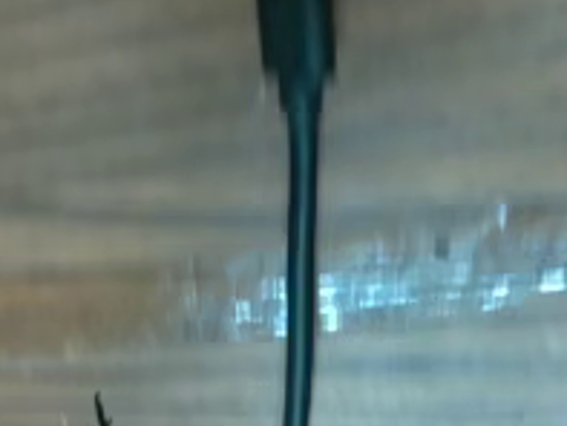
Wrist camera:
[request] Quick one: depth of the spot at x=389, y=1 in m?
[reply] 0.140m
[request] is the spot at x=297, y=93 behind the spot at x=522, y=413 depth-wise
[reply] no
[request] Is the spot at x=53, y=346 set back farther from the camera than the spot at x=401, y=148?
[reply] yes
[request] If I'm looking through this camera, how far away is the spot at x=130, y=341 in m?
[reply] 0.174m
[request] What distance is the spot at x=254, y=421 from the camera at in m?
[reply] 0.178m
